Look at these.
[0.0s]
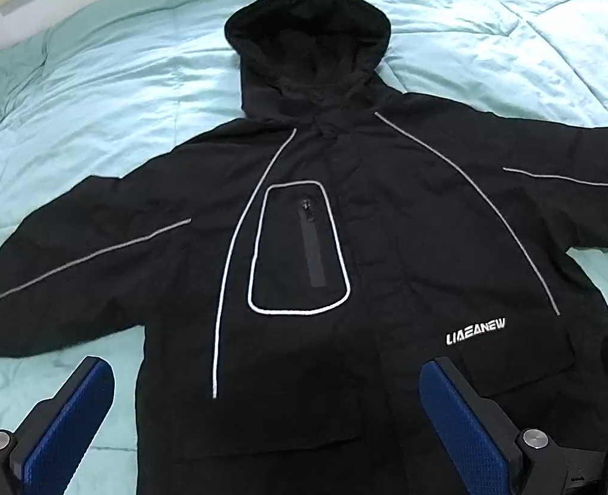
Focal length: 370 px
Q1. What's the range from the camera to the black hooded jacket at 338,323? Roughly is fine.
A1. roughly 0.36 meters

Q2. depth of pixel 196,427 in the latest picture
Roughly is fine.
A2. roughly 0.31 meters

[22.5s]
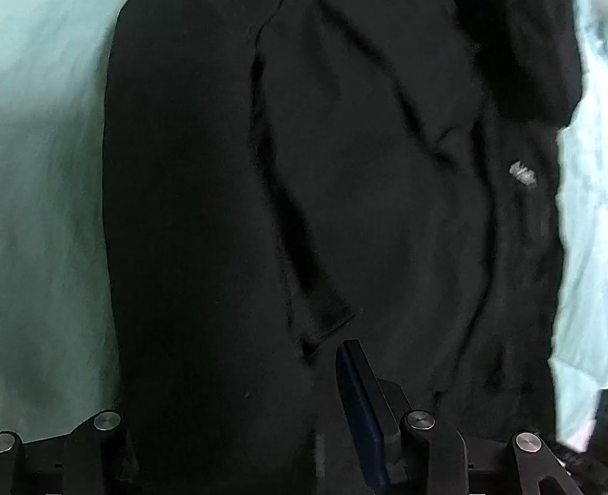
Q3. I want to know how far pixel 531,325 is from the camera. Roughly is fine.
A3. roughly 0.33 meters

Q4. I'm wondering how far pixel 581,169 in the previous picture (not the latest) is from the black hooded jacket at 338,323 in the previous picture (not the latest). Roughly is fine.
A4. roughly 0.42 meters

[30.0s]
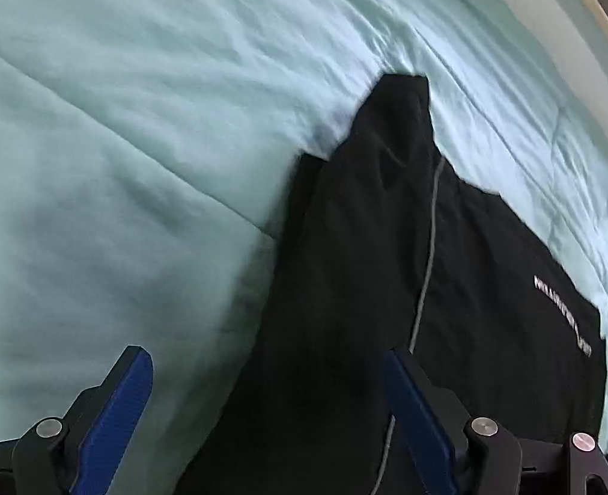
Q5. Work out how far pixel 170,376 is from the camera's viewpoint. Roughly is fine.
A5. roughly 0.16 meters

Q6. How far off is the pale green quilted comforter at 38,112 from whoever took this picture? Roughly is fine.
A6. roughly 0.15 meters

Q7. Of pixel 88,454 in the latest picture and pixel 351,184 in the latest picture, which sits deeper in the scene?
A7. pixel 351,184 in the latest picture

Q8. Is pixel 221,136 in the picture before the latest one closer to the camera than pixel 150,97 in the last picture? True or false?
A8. true

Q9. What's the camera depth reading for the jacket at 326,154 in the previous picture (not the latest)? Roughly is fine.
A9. roughly 0.13 meters

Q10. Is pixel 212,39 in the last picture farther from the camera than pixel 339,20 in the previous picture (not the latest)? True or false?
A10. true

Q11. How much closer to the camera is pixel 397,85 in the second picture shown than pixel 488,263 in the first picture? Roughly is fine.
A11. 0.22 meters

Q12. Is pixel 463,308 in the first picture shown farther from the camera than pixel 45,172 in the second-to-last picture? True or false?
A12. true

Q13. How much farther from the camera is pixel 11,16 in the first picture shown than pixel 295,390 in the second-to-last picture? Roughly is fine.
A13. 0.51 meters

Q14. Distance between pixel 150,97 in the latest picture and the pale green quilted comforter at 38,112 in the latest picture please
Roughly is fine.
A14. roughly 0.07 meters

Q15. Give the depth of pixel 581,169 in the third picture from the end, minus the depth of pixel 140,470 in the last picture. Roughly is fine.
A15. 0.28 meters

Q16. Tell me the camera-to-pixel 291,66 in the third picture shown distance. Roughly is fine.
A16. roughly 0.25 meters

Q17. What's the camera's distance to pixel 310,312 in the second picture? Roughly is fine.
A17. roughly 0.13 meters

